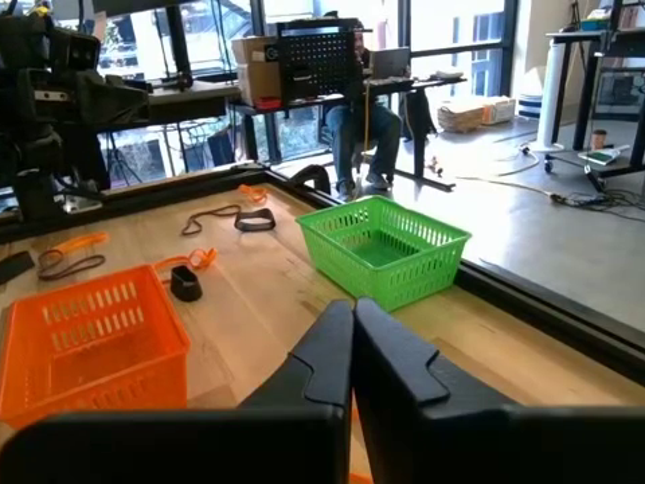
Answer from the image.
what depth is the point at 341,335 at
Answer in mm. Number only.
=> 81
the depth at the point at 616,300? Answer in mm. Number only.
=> 1818
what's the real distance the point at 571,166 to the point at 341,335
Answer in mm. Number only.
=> 3934
